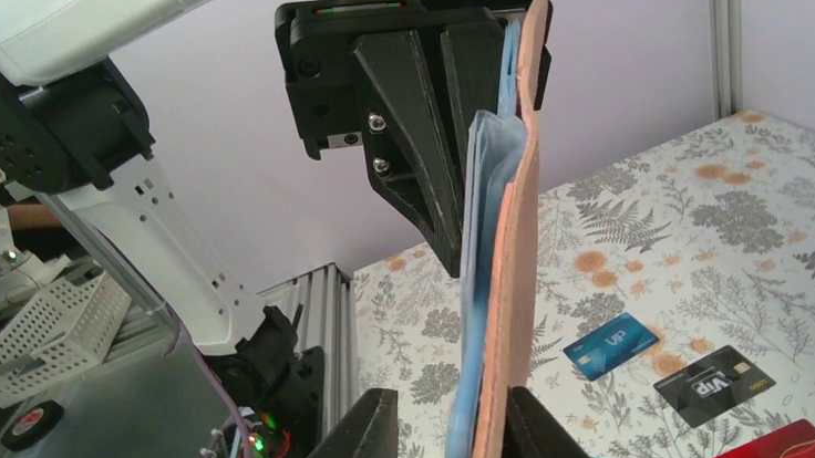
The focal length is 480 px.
Width of the black card near (723, 380) greater than 2.3 centimetres? (Y/N)
=> Y.
Camera-wise, the white basket or the blue card near (599, 352), which is closer? Answer in a sentence.
=> The blue card is closest.
Measure the blue card near (599, 352) for me, longest side. [centimetres] Tell me briefly.
=> Roughly 8.4 centimetres at its longest.
